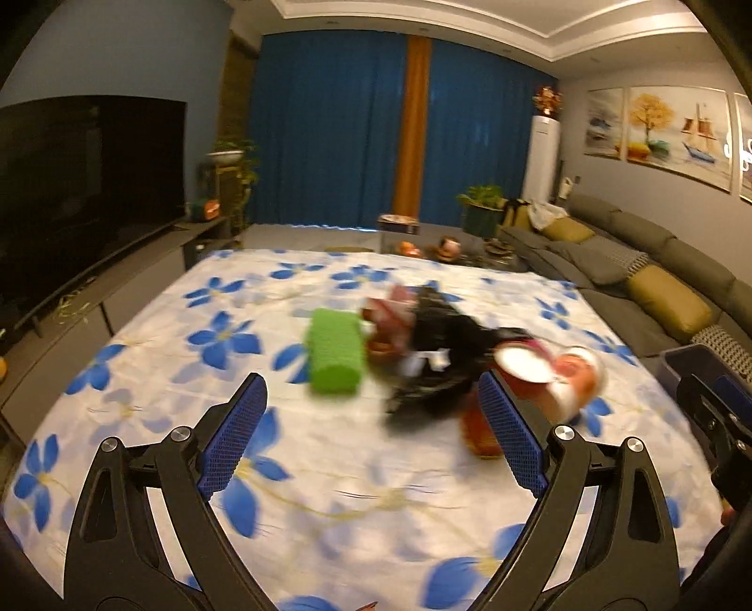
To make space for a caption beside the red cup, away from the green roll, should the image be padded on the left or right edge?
Right.
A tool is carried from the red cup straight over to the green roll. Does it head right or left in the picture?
Left.
